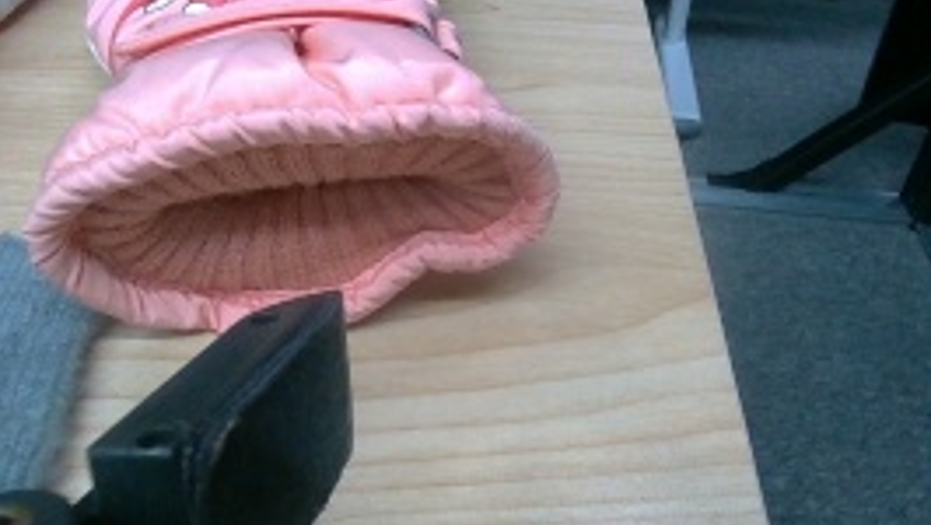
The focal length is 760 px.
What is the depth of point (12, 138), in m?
0.209
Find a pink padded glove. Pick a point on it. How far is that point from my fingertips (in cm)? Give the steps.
Where the fingertips would meet: at (632, 358), depth ≈ 11.2 cm
Pink padded glove: at (299, 159), depth ≈ 14.2 cm
Ahead = object depth - fingertip depth = 14.2 - 11.2 = 3.0 cm
Right of the fingertips ≈ -6.0 cm
Down from the fingertips ≈ -3.5 cm
Straight-line distance = √(ahead² + right² + down²) = √(3.0² + (-6.0)² + (-3.5)²) = 7.6 cm
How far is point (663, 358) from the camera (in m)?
0.172
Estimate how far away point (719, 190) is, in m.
1.303
